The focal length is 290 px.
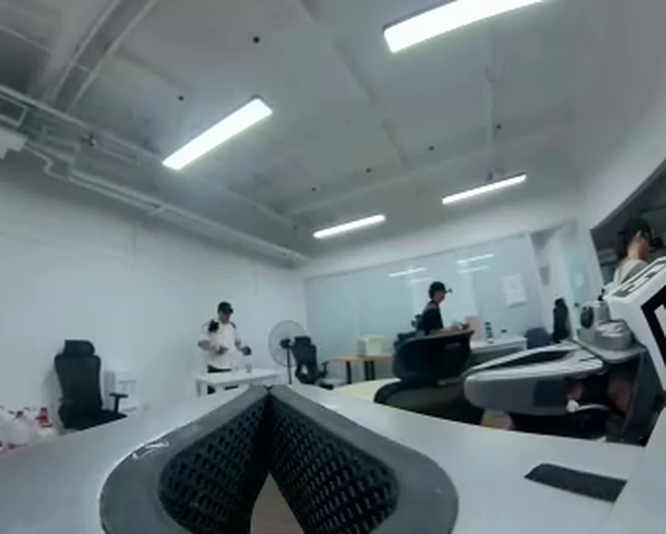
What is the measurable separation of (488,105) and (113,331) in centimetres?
555.6

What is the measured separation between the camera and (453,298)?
17.091 feet

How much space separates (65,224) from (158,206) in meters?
1.12

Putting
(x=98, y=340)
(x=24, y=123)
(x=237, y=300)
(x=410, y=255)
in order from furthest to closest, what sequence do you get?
(x=410, y=255) > (x=237, y=300) > (x=98, y=340) > (x=24, y=123)

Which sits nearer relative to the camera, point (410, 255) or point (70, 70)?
point (70, 70)

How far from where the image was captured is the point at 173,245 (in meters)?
3.70

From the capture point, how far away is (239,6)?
1813 mm

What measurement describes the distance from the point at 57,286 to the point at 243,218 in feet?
11.01

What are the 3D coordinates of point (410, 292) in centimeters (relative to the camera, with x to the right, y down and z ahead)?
(143.6, 46.9, 552.2)

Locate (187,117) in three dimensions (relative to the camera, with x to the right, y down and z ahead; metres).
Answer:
(-1.666, -1.790, 2.910)

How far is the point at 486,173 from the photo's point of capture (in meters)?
5.35

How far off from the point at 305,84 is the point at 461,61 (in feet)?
5.92

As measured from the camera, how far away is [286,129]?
11.717ft

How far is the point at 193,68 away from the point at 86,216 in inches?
80.96

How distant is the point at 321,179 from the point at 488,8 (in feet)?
12.65

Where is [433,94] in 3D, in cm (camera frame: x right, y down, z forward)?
(135.5, -212.5, 337.9)

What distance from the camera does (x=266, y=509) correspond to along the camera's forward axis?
63.0 cm

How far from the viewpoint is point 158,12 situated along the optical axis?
1.60 m

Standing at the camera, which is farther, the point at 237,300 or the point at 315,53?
the point at 237,300

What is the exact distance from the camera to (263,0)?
1.82 metres

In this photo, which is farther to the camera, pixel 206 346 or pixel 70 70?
pixel 206 346

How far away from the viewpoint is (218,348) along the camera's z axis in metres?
3.35

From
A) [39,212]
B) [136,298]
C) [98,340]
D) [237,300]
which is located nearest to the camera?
[39,212]
